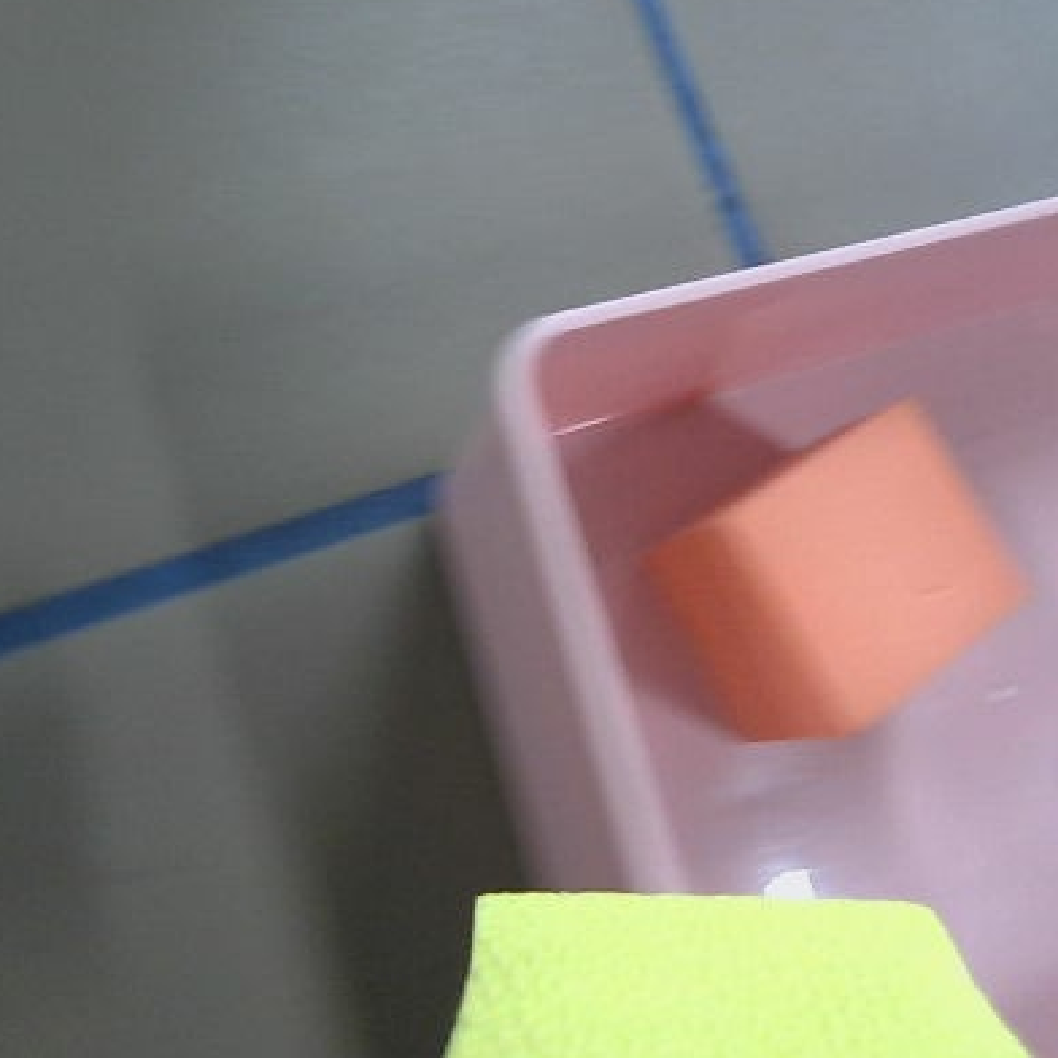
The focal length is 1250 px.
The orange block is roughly 8 centimetres across.
